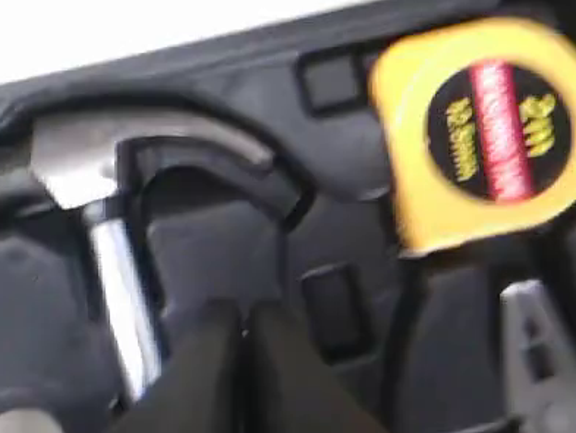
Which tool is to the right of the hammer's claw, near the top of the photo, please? The tape measure
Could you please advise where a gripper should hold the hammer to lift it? By its handle, near the balance point
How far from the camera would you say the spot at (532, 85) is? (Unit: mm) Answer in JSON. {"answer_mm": 194}
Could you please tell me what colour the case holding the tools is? The case holding the tools is black.
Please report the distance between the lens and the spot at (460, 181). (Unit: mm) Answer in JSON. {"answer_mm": 193}
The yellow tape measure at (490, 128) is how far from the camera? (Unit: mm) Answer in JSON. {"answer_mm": 193}
